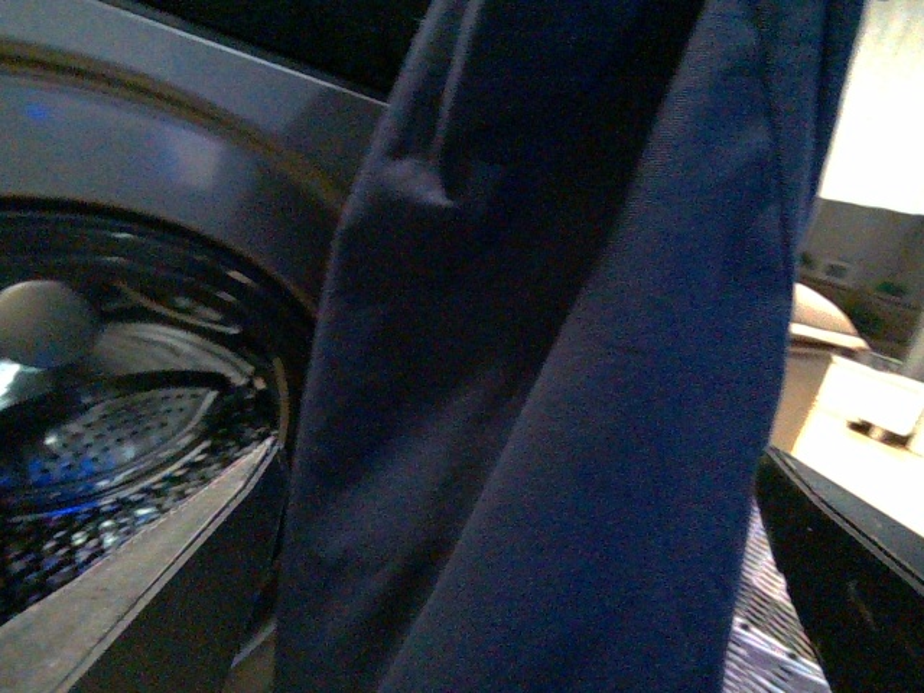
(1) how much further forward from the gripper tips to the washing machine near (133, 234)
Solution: I'd say 22.9 cm.
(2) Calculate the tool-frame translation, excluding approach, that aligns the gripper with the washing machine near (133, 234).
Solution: The alignment correction needed for the washing machine near (133, 234) in the gripper's own frame is 19.2 cm to the left and 3.4 cm down.
